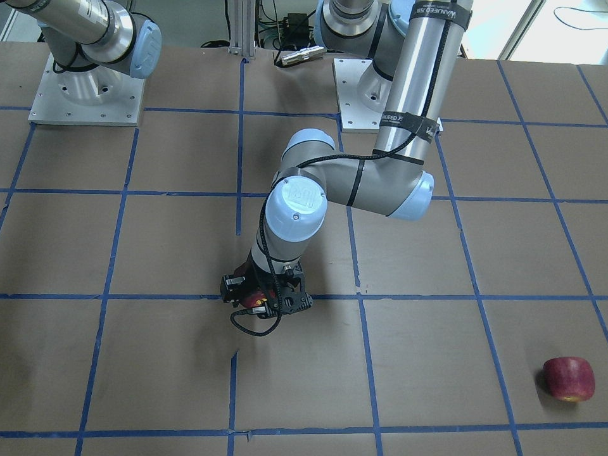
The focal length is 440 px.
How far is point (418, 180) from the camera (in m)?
0.620
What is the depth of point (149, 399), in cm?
75.2
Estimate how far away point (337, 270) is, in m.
0.895
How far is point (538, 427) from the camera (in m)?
0.763
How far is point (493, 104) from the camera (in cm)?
115.1
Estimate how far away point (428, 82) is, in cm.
58.9
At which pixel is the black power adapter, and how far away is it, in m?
(295, 30), 2.232 m
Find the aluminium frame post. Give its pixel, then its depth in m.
(242, 12), 1.086 m
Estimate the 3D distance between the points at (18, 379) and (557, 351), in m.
0.979
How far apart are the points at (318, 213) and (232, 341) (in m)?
0.360
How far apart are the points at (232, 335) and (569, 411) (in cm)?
60.7
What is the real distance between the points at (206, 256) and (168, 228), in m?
0.103
